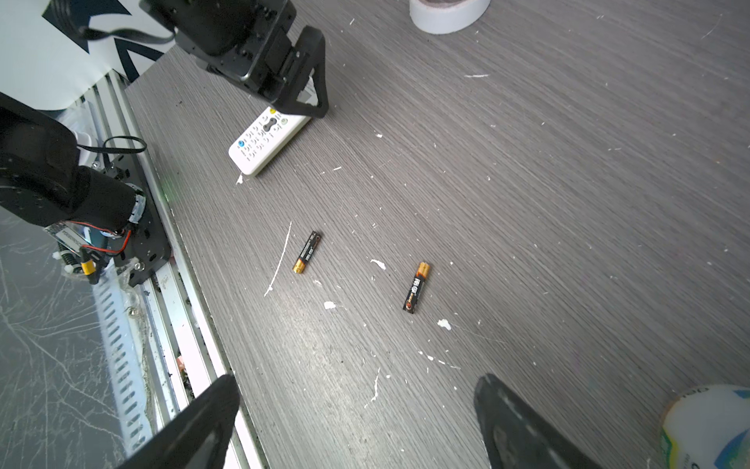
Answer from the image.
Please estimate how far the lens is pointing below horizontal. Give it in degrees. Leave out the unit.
69
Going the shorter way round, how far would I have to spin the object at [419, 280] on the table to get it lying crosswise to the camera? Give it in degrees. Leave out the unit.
66
